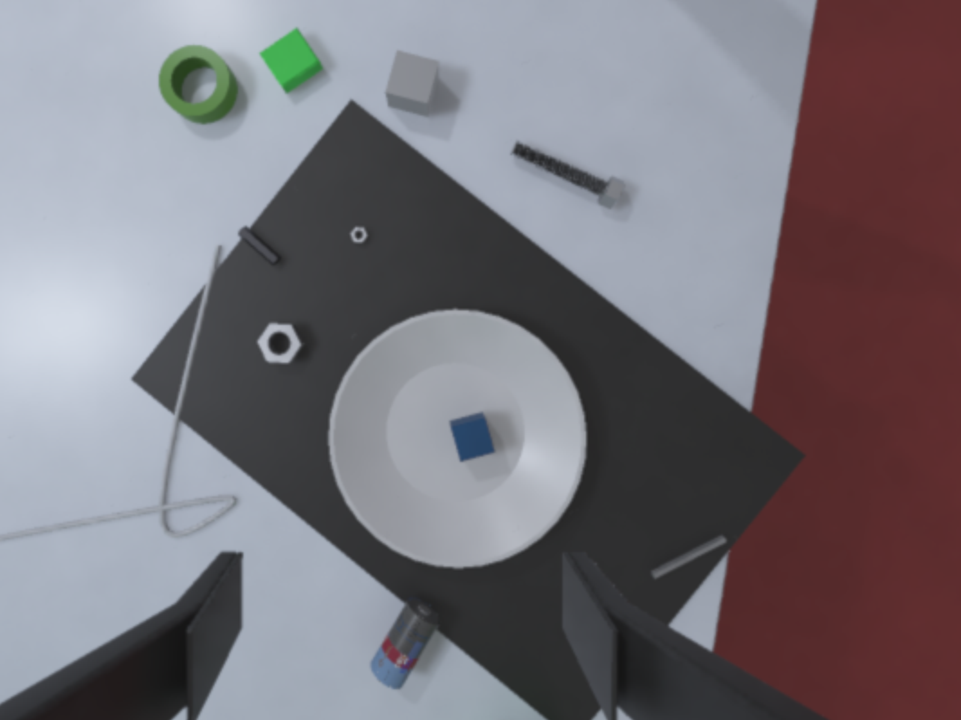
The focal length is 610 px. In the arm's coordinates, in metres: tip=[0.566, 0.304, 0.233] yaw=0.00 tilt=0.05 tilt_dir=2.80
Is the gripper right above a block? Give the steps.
Block: pixel (471, 437)
Where the gripper would land: (420, 411)
Error right in the image ≈ 0.033 m
Error up in the image ≈ -0.012 m
Image right, in the arm's axes = (cos(yaw), sin(yaw)) = (cos(0.00), sin(0.00)) = (1.000, 0.000)
Image up, in the arm's axes = (-sin(yaw), cos(yaw)) = (0.000, 1.000)
Move = error right × image right + error up × image up = 0.033 × (1.000, 0.000) + (-0.012) × (0.000, 1.000) = (0.033, -0.012) m
New position = tip + move = (0.566, 0.304) + (0.033, -0.012) = (0.599, 0.292) m
Distance to move = √(0.033² + (-0.012)²) = 0.035 m
Lined up (within 0.02 m)? 0.035 ≥ 0.02, so no
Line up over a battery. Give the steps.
Battery: pixel (404, 643)
Where the gripper would land: (420, 411)
Error right in the image ≈ -0.010 m
Error up in the image ≈ -0.147 m
Image right, in the arm's axes = (cos(yaw), sin(yaw)) = (cos(0.00), sin(0.00)) = (1.000, 0.000)
Image up, in the arm's axes = (-sin(yaw), cos(yaw)) = (0.000, 1.000)
Move = error right × image right + error up × image up = -0.010 × (1.000, 0.000) + (-0.147) × (0.000, 1.000) = (-0.010, -0.147) m
New position = tip + move = (0.566, 0.304) + (-0.010, -0.147) = (0.556, 0.157) m
Distance to move = √((-0.010)² + (-0.147)²) = 0.147 m
Lined up before moving (within 0.02 m)? 0.147 ≥ 0.02, so no
